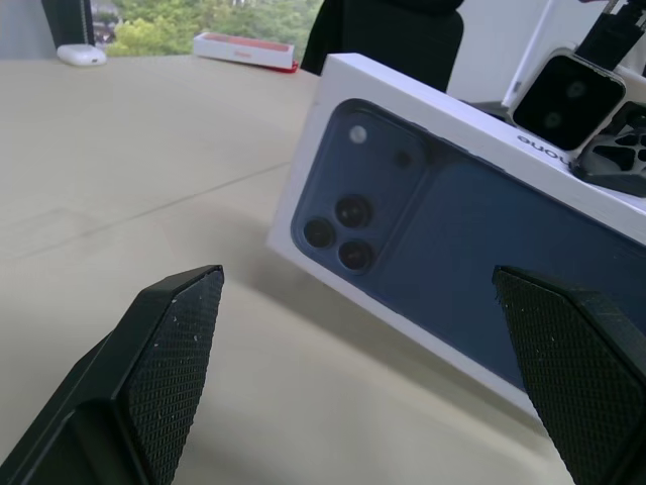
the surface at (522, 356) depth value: 3.5 inches
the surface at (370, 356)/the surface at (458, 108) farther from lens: the surface at (370, 356)
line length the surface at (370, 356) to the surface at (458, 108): 5.2 inches
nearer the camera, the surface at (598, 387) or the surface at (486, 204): the surface at (598, 387)
